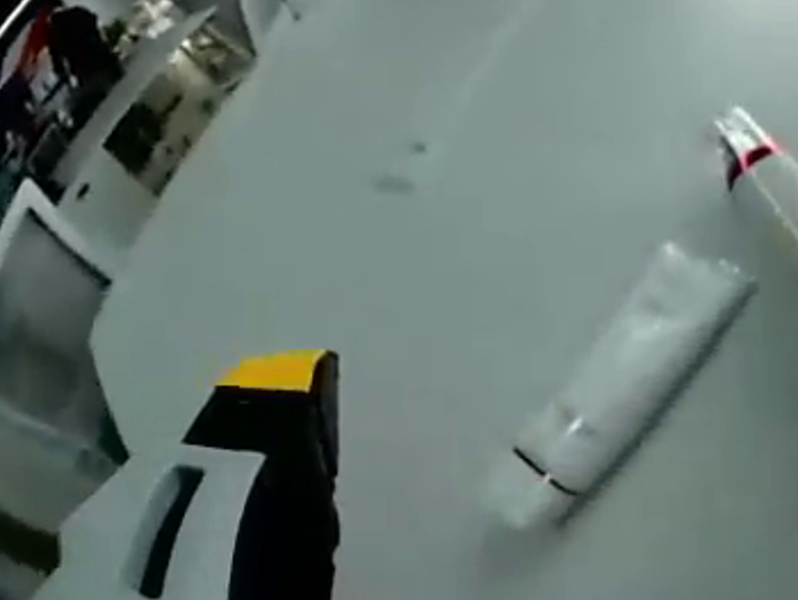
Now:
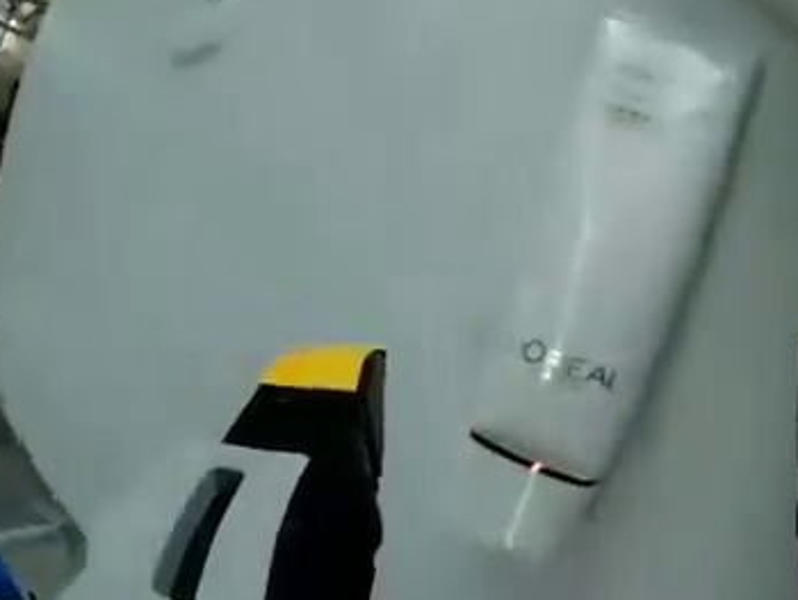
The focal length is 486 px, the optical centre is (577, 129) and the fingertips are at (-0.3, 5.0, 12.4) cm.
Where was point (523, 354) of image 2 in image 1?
[560, 414]
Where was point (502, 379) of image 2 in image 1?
[545, 424]
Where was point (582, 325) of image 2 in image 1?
[596, 408]
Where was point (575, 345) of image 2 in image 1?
[589, 417]
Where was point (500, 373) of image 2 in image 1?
[545, 420]
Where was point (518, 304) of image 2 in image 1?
[563, 391]
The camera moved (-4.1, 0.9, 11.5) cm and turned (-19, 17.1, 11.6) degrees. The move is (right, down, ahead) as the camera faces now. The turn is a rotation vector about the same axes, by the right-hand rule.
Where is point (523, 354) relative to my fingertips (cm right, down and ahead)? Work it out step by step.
In image 1: (560, 414)
Lens distortion: too large to triangulate
Depth by eye: about 13.1 cm
Right of the camera: about -1.6 cm
Down from the camera: about 6.6 cm
From the fingertips = (right, down, depth) - fingertips = (-1.6, 6.6, 13.1) - (-0.3, 5.0, 12.4) = (-1.3, 1.6, 0.7) cm
If I closed now, would that point be between the fingertips? maybe
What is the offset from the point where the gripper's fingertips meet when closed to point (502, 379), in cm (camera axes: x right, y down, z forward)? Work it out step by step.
In image 1: (545, 424)
Lens distortion: too large to triangulate
Depth by eye: about 12.9 cm
Right of the camera: about -2.2 cm
Down from the camera: about 7.4 cm
From the fingertips = (right, down, depth) - fingertips = (-2.2, 7.4, 12.9) - (-0.3, 5.0, 12.4) = (-1.9, 2.4, 0.5) cm
If I closed now, would that point be between the fingertips? no
